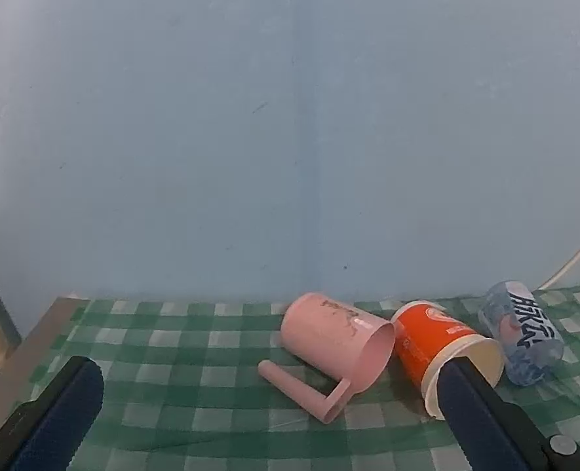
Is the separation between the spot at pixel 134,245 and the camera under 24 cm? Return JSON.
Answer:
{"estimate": false}
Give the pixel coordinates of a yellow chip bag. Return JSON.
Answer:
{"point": null}
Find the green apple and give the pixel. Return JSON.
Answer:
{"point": null}
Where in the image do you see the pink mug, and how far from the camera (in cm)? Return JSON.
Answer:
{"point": [332, 334], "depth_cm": 36}
